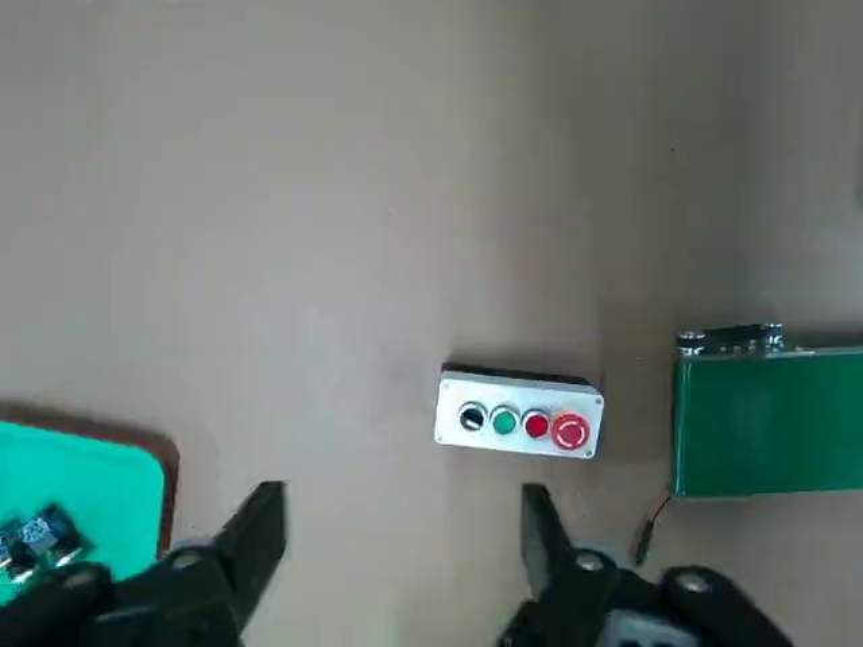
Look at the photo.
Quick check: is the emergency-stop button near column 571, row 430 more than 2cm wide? Yes
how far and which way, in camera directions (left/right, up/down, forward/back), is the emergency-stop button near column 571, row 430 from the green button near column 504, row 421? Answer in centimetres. Right 6.5cm; down 0.8cm; back 1.0cm
